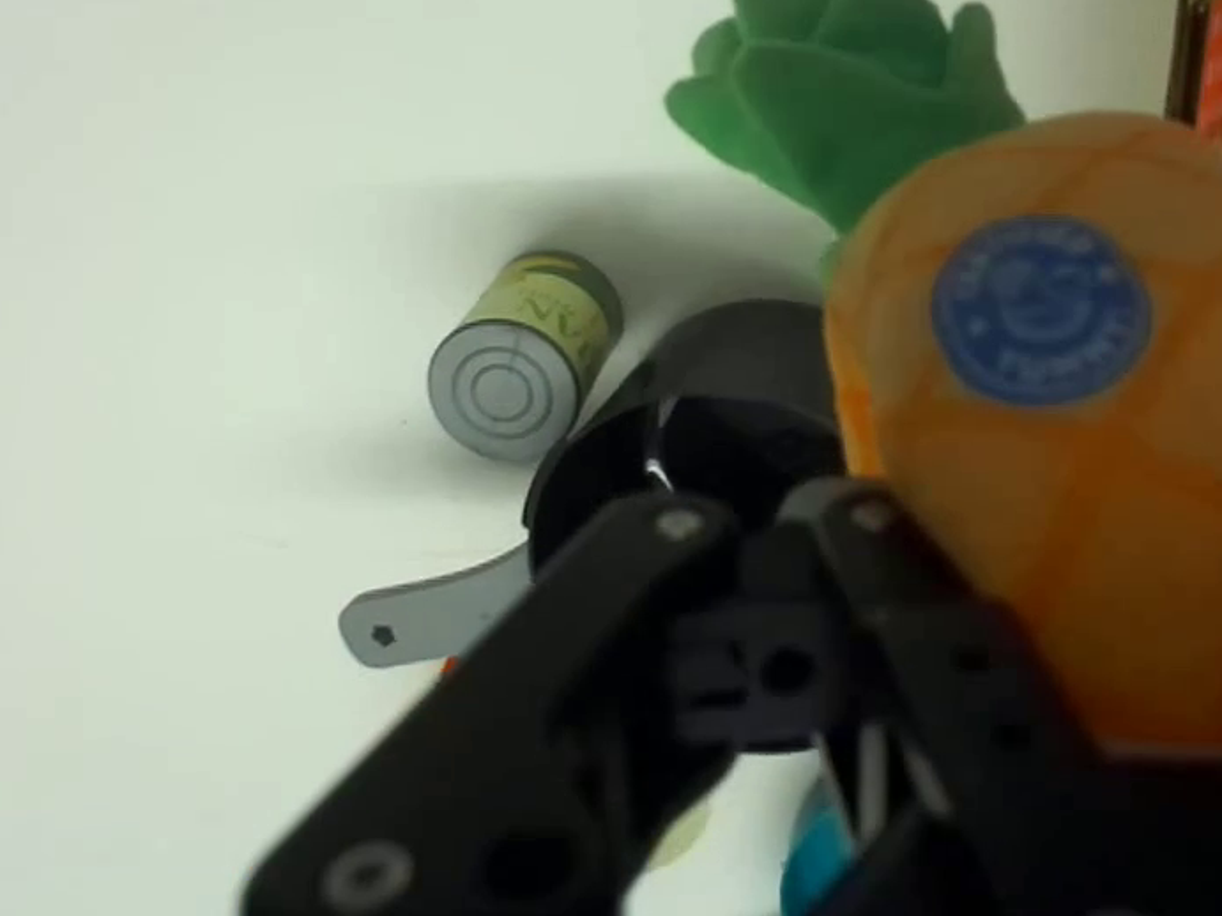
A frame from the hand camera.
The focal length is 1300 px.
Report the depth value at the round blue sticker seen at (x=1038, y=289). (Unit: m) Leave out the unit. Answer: 0.129
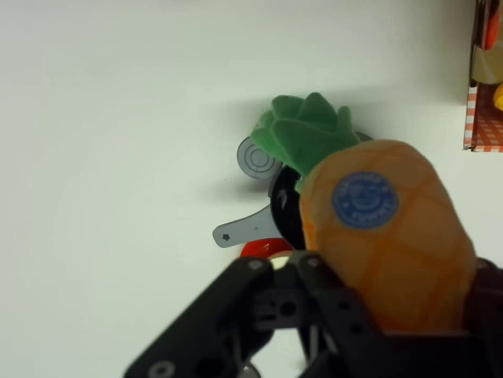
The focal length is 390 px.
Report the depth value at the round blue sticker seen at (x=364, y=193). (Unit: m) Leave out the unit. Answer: 0.132
